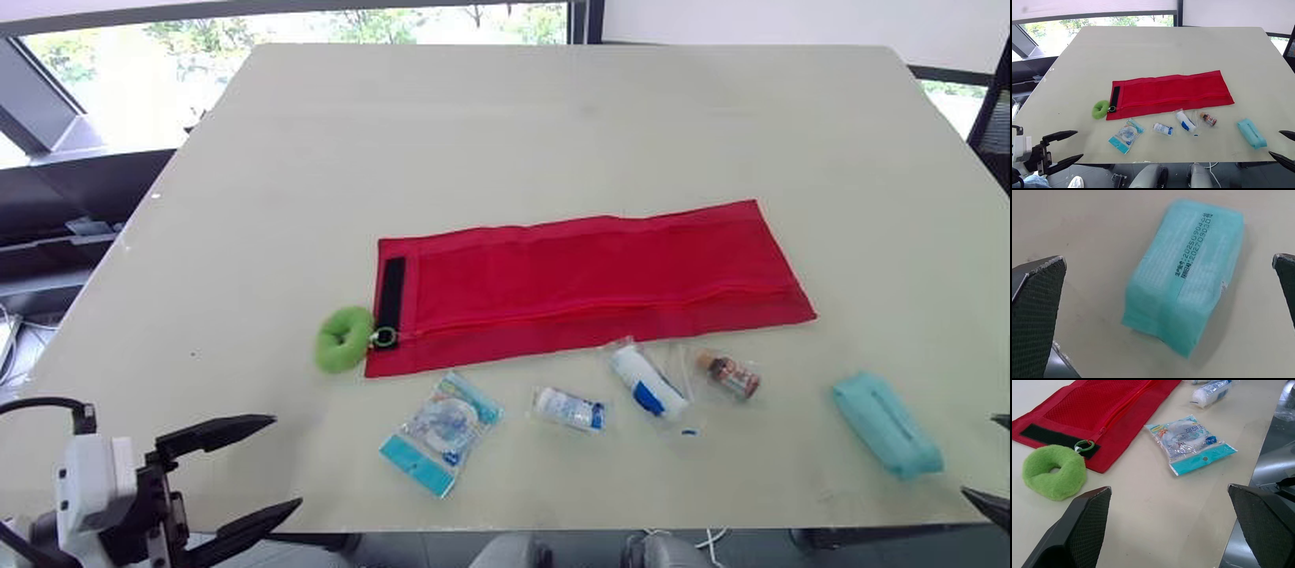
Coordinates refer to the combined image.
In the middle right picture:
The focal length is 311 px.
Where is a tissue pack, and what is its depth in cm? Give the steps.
Location: (1188, 274)
Endpoints: (1146, 250), (1224, 291)
Size in pixels = √((1224 − 1146)² + (291 − 250)²) = 88 px
Real size ≈ 4.6 cm
Depth = focal length × real size / size in pixels = 311 × 4.6 / 88 = 16.3 cm
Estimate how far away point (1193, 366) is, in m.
0.151
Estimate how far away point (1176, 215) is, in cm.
18.5
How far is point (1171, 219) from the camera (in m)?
0.184
